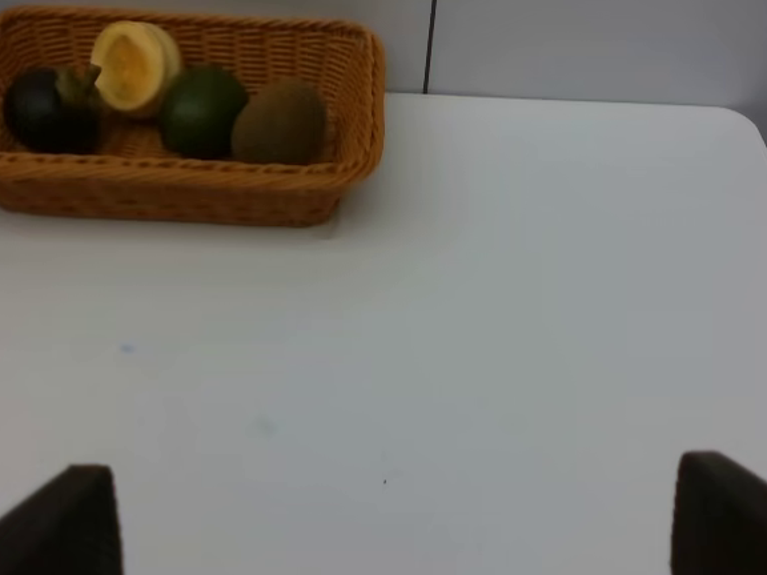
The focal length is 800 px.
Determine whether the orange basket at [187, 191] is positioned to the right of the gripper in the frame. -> no
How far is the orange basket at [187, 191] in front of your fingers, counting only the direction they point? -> 39.4 cm
